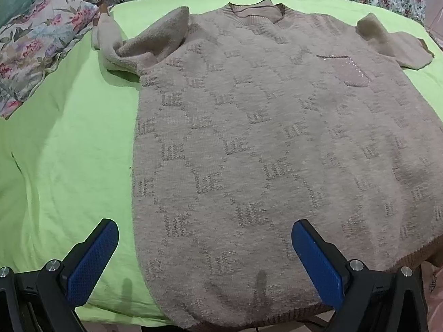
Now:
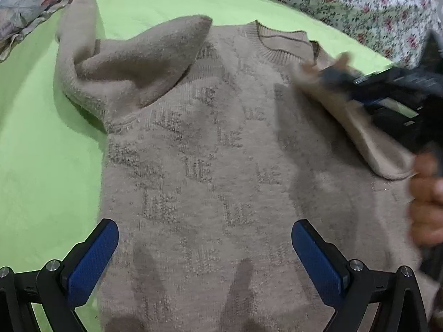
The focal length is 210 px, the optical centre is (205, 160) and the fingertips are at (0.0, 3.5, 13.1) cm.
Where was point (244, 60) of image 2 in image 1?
[223, 28]
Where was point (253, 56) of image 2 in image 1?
[230, 25]
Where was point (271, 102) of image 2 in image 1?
[245, 46]
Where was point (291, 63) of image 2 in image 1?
[259, 21]
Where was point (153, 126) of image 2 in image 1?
[165, 65]
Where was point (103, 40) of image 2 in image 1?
[127, 40]
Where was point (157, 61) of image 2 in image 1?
[162, 37]
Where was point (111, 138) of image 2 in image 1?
[142, 77]
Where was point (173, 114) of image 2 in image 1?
[176, 59]
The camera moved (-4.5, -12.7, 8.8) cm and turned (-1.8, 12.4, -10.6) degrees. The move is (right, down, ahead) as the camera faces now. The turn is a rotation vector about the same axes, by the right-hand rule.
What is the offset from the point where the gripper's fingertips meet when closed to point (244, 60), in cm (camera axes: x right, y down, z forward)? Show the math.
Match in image 1: (223, 28)
Lens distortion: too large to triangulate
Depth ≈ 25.5 cm
Right of the camera ≈ 5.2 cm
Down from the camera ≈ -13.3 cm
From the fingertips = (right, down, depth) − fingertips = (5.2, -13.3, 25.5) − (0.0, 3.5, 13.1) = (5.2, -16.8, 12.4) cm
Between the fingers? no
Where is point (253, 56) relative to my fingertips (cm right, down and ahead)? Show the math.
Match in image 1: (230, 25)
Lens distortion: too large to triangulate
Depth ≈ 26.6 cm
Right of the camera ≈ 6.7 cm
Down from the camera ≈ -14.6 cm
From the fingertips = (right, down, depth) − fingertips = (6.7, -14.6, 26.6) − (0.0, 3.5, 13.1) = (6.7, -18.1, 13.5) cm
Between the fingers? no
